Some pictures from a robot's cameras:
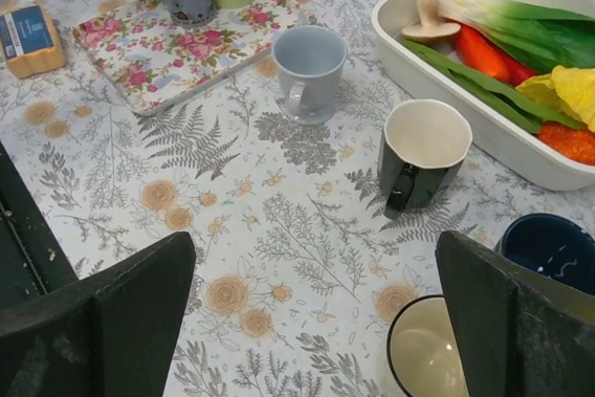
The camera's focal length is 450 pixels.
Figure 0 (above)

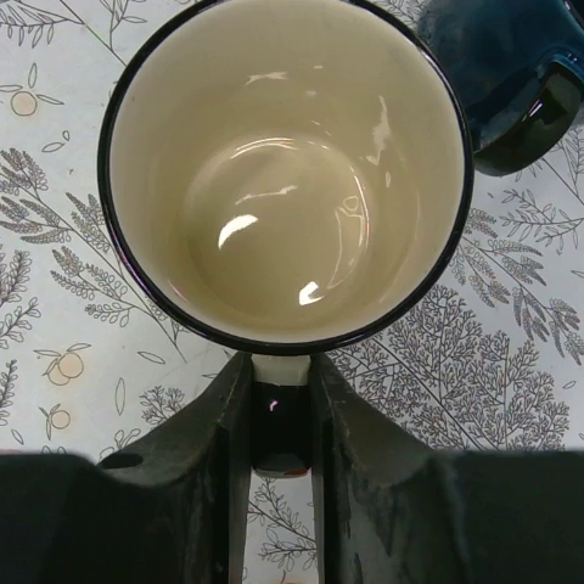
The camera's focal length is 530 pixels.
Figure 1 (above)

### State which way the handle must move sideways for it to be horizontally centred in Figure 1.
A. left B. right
A

